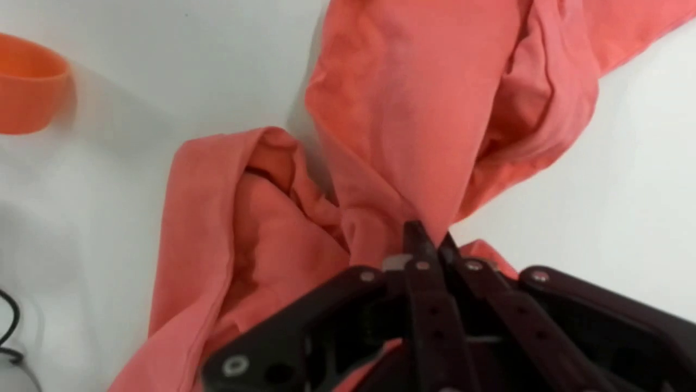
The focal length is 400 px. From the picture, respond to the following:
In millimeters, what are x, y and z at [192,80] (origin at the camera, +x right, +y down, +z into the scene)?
(-99, -74, 251)

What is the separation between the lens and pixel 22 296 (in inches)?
11.61

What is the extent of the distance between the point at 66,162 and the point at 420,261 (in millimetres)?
256

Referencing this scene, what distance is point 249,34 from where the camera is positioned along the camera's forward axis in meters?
0.24

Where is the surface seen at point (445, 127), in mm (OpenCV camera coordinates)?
(41, -30, 172)

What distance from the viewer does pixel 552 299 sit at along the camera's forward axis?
11.2cm

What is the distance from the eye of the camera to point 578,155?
0.26 m

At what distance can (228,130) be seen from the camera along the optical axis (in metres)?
0.26

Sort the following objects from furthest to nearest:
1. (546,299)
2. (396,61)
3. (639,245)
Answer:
(639,245), (396,61), (546,299)

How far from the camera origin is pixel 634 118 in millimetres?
250

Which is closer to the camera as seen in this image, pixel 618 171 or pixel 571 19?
pixel 571 19

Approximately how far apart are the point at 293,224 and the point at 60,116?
0.17m

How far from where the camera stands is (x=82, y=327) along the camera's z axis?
0.30 m

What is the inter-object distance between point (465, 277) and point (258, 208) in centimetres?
14.3

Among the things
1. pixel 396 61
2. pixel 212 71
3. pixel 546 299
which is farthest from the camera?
pixel 212 71

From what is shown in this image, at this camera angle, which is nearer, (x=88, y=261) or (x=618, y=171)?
(x=618, y=171)

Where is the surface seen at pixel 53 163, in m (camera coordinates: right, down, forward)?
(-0.198, -0.023, 0.267)

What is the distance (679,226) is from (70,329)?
0.44 metres

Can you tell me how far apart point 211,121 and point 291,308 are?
18.7 cm

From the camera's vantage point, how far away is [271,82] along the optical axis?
0.25 meters

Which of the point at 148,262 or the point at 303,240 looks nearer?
the point at 303,240

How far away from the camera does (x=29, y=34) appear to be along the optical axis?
0.24 metres

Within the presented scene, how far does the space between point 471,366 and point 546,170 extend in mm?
217
